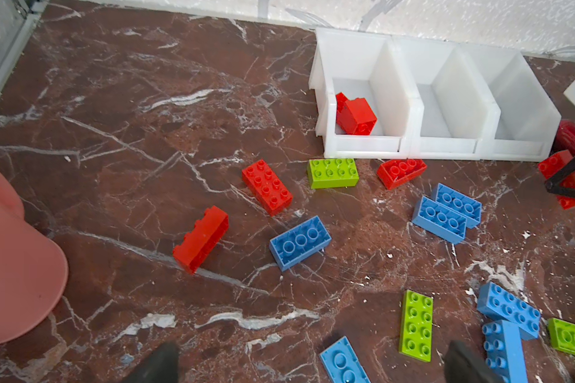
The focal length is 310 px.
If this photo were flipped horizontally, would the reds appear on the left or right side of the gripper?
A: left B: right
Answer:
A: left
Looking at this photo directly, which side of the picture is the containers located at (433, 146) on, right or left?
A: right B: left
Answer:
A: right
